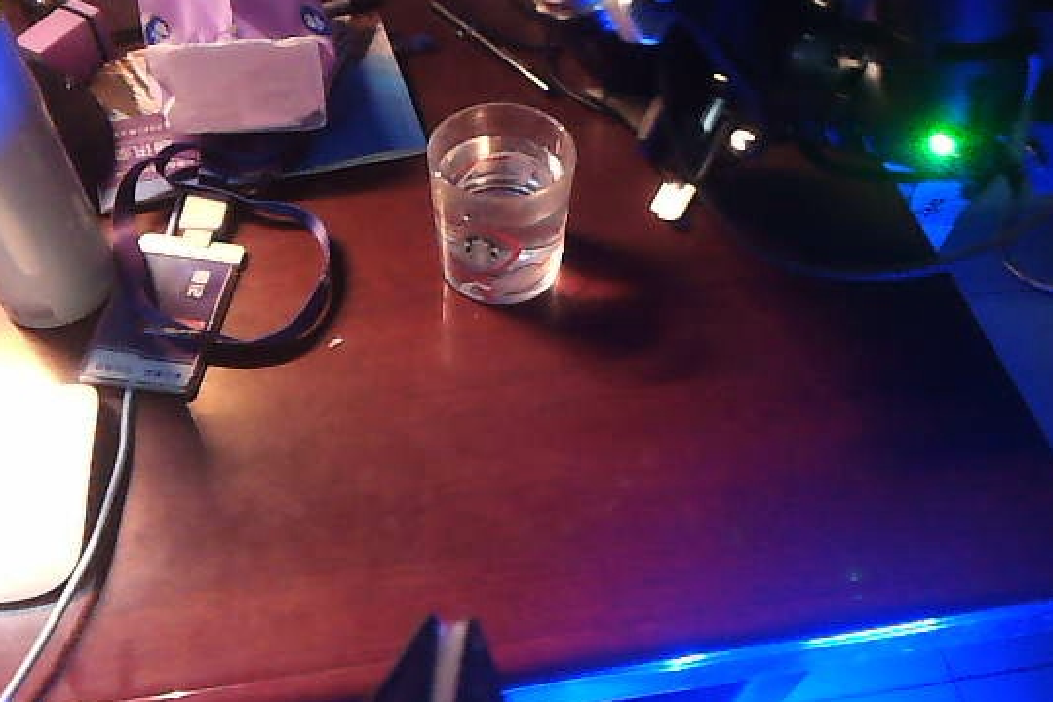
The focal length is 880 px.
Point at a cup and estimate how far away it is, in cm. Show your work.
Pixel: (500, 158)
Opposite edges: (502, 104), (502, 303)
Apparent size = 303 - 104 = 199 px
Physical size: about 11.2 cm
Distance from the camera = focal length * physical size / apparent size = 880 * 11.2 / 199 = 49.5 cm
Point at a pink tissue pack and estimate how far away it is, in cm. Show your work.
Pixel: (234, 24)
Opposite edges: (146, 39), (331, 33)
Apparent size = sqrt((331 - 146)^2 + (39 - 33)^2) = 185 px
Physical size: about 11.4 cm
Distance from the camera = focal length * physical size / apparent size = 880 * 11.4 / 185 = 54.2 cm
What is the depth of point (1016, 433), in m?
0.48
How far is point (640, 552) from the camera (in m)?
0.42
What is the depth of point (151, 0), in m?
0.57
